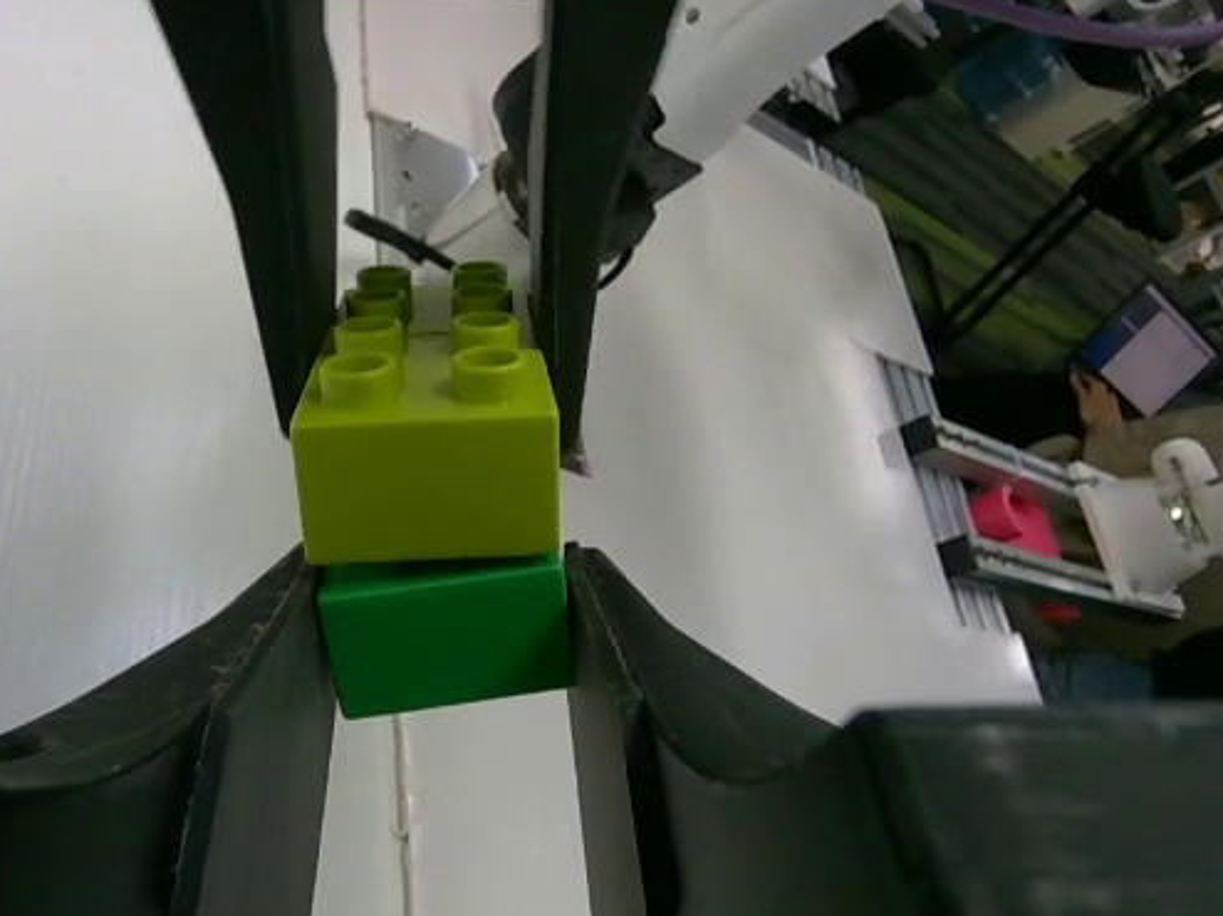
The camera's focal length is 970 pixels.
Taking image rows numbered from the bottom, is the row of the green brick located at (x=424, y=635) minus the row of the lime brick located at (x=424, y=429) positive or negative?
negative
Which half of the picture would contain the lime brick located at (x=424, y=429), right or left, after a flip that keeps the left and right edges where they are?
left
